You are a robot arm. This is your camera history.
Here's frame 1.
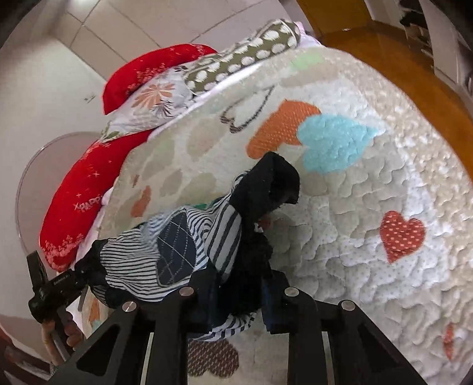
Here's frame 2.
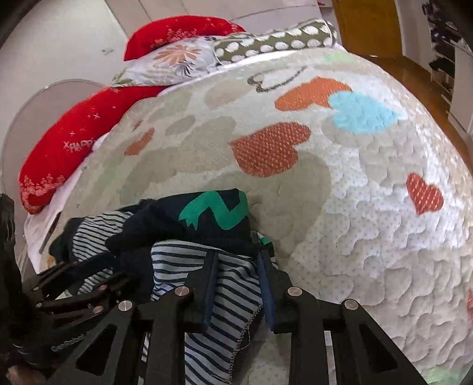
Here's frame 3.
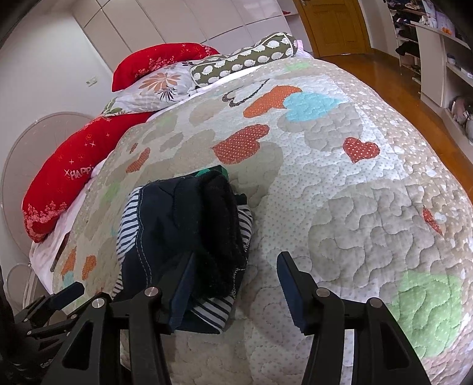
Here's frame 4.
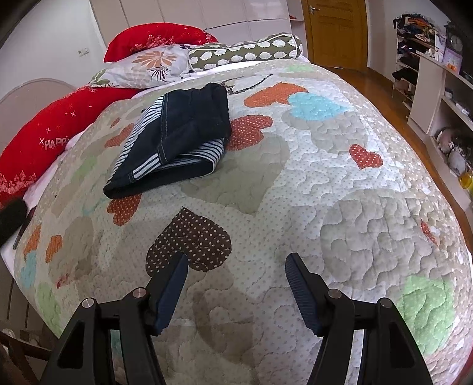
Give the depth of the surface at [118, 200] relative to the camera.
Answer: I'd estimate 213 millimetres.
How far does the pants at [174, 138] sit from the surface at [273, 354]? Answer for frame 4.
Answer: Close to 212 millimetres.
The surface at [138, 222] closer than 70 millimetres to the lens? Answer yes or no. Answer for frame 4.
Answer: No.
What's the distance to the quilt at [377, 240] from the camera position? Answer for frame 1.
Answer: About 116 millimetres.
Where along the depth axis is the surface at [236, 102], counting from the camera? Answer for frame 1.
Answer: It's roughly 364 millimetres from the lens.
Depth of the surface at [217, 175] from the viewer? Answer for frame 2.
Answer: 196 millimetres from the camera.
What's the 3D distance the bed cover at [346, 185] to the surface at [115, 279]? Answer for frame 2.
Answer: 196 millimetres
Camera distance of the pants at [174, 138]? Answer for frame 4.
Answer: 191 millimetres.
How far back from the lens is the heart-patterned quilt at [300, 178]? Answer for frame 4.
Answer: I'd estimate 175 millimetres.
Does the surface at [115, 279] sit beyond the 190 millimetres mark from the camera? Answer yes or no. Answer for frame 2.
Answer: No.
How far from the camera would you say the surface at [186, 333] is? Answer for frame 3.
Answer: It's about 124 millimetres away.
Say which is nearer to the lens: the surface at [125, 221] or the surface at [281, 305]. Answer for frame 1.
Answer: The surface at [281, 305] is nearer.
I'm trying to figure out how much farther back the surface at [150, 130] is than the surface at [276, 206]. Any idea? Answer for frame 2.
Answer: 224 millimetres behind.
